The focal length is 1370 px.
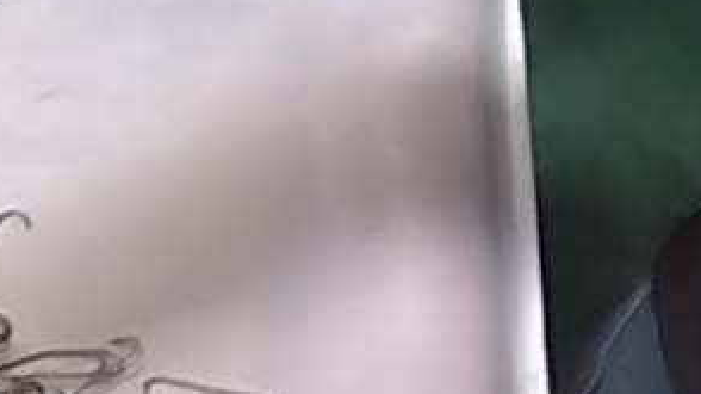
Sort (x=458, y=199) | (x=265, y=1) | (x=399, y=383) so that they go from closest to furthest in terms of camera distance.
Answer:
1. (x=399, y=383)
2. (x=458, y=199)
3. (x=265, y=1)

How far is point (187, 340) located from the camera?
17.16 inches

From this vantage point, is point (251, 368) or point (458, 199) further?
point (458, 199)

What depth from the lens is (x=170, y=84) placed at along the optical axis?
0.51 m

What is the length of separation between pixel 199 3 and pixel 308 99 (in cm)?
6.2

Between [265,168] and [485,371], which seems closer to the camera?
[485,371]

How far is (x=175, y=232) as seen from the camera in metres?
0.47

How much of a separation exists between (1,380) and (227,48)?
165 mm

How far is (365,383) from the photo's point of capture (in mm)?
422

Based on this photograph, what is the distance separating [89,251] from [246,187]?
6.0 cm

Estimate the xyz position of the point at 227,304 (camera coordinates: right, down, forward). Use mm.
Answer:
(-40, 35, 448)

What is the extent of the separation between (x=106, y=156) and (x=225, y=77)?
5.8 centimetres

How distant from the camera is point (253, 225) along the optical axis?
0.47 m

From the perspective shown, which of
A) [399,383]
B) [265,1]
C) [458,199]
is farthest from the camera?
[265,1]

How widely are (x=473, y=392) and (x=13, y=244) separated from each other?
160mm

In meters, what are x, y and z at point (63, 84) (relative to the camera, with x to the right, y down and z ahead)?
(-0.104, -0.041, 0.503)

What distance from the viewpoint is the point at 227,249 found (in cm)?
46.6

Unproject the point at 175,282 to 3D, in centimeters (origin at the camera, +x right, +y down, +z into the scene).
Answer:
(-5.8, 2.8, 45.5)

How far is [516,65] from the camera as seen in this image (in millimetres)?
518

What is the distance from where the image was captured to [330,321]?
0.44m

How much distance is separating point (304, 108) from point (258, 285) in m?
0.08

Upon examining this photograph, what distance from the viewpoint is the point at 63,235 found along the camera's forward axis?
463mm

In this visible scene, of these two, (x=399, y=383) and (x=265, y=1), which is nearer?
(x=399, y=383)
